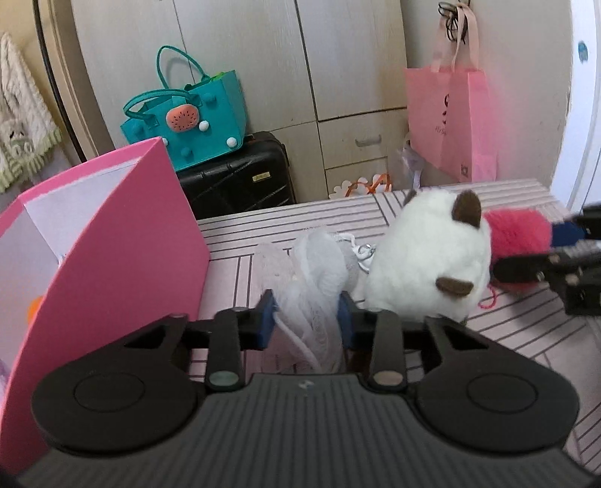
**Question:** Guess how far the spot at [504, 186] is from the lens. (Unit: inches) Tell me briefly.
**Answer:** That's 10.0 in.

**Question:** What's the camera depth reading for the spot at [289, 151], in inches? Tell me briefly.
**Answer:** Looks like 37.1 in.

**Question:** Give the depth of the spot at [322, 19] relative to the camera. (Unit: inches) Tell me briefly.
**Answer:** I'd estimate 26.5 in.

**Question:** which one closer to camera, the spot at [354, 21] or the spot at [534, 126]? Tell me briefly.
**Answer:** The spot at [534, 126] is closer.

**Question:** Roughly how far is the spot at [457, 207] from the spot at [354, 21] in the actual scene, in inches? Tell me briefly.
**Answer:** Looks like 34.0 in.

**Question:** depth of the spot at [457, 207]
(Unit: inches) Tell me briefly.
**Answer:** 4.8 in.

**Question:** Is the spot at [286, 73] less than 56 in away from where the picture was taken? Answer yes or no.
**Answer:** Yes

